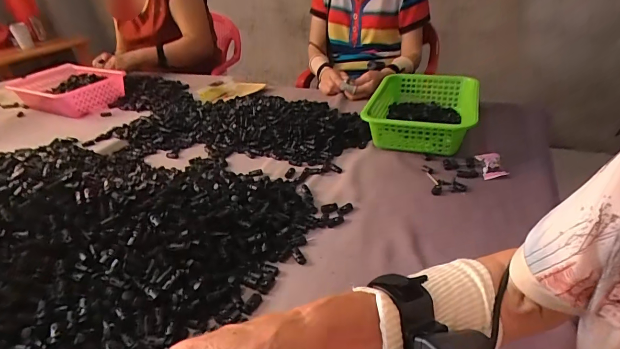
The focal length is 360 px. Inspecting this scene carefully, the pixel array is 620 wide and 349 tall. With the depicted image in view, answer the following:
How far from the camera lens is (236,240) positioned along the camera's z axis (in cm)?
51.9

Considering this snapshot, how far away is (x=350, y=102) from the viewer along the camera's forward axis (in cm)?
101.8

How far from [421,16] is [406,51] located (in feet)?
0.400

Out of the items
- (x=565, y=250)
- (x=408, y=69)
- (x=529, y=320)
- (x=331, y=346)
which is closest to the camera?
(x=331, y=346)

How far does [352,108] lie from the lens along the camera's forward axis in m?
1.033

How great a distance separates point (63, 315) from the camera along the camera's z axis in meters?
0.428

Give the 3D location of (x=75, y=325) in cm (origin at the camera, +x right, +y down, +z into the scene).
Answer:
(-27.0, 17.4, 42.1)

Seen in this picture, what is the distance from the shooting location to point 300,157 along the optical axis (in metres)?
0.757

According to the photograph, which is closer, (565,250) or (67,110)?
(565,250)

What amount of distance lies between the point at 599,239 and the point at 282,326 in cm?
21.0

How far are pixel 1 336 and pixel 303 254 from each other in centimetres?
36.8

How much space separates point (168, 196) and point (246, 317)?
0.215 metres

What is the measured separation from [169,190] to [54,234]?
15.0 cm

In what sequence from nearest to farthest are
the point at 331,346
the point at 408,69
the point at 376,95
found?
the point at 331,346 → the point at 376,95 → the point at 408,69

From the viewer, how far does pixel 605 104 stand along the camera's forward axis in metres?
1.407

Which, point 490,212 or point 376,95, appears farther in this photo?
point 376,95

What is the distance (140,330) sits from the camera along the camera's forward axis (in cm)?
41.8

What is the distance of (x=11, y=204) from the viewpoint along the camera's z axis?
1.579ft

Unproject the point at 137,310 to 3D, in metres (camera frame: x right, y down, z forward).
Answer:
(-0.203, 0.161, 0.430)

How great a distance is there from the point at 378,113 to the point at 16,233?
2.273ft

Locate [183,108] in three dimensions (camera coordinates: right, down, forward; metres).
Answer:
(-0.326, -0.169, 0.951)

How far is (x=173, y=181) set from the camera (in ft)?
1.937

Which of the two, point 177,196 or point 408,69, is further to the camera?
point 408,69
